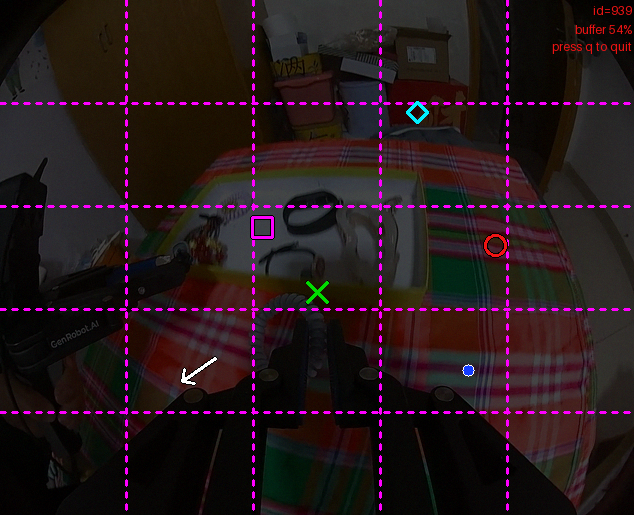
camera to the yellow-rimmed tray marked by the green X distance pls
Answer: 19.8cm
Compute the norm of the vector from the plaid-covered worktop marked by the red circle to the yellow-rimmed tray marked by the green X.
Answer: 19.3cm
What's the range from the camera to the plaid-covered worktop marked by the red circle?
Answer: 20.4cm
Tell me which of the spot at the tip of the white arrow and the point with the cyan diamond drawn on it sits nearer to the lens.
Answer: the spot at the tip of the white arrow
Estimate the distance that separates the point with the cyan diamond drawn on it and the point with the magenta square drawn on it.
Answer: 102.0cm
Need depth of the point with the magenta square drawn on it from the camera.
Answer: 27.5cm
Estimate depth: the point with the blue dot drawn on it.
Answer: 14.6cm
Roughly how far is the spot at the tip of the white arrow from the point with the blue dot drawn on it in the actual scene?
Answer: 24.2cm
